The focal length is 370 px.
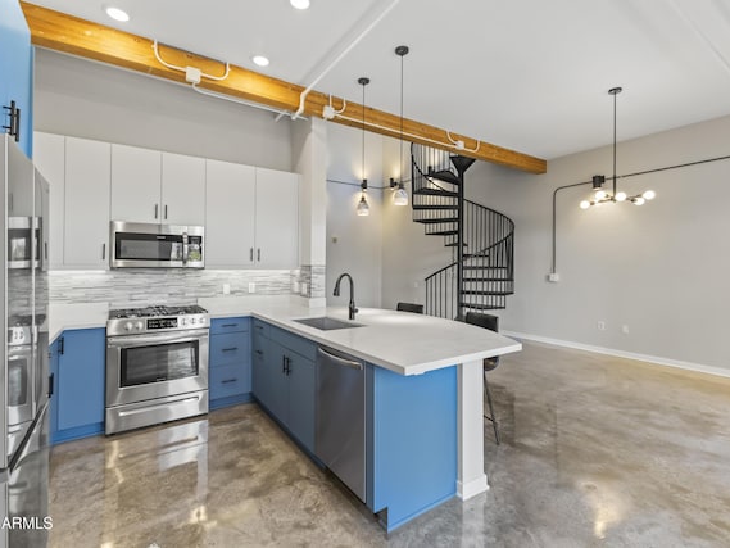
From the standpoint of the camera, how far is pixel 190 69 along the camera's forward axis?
310 centimetres

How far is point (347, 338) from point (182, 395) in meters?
1.85

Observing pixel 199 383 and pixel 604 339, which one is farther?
pixel 604 339

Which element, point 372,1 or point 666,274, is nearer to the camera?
point 372,1

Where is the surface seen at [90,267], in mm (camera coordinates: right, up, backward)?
(-2382, 55, -3255)

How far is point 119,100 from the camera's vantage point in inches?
147

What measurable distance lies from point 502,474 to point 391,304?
6.37 m

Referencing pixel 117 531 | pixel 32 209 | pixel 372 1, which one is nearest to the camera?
pixel 32 209

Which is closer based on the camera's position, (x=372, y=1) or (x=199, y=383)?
(x=372, y=1)

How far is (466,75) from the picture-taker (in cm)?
346

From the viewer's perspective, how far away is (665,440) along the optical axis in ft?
9.13

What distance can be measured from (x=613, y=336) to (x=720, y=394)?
5.38 feet

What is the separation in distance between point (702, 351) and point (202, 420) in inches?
229

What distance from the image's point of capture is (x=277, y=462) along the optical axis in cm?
249

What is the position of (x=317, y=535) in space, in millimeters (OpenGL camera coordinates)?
(-230, -1275, -1802)

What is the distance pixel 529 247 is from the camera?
253 inches

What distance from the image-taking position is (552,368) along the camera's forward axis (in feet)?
15.3

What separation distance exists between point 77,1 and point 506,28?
3.02 meters

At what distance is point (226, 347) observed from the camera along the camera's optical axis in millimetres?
3424

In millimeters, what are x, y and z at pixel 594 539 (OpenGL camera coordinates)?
(1115, -1288, -1768)

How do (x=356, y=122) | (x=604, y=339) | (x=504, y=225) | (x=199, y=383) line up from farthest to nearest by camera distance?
1. (x=504, y=225)
2. (x=604, y=339)
3. (x=356, y=122)
4. (x=199, y=383)

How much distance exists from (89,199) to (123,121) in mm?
1030

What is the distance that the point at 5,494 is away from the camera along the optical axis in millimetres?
1101
